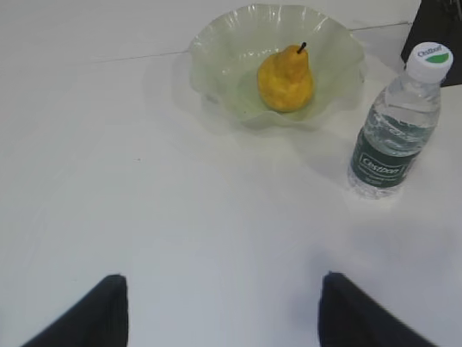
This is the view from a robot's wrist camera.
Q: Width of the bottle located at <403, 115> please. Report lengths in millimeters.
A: 56 millimeters
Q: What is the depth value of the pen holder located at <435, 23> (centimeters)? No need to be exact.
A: 51 centimeters
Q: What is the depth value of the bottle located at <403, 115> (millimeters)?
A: 372 millimeters
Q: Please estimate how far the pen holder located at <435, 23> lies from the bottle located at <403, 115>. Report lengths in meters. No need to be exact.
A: 0.22 meters
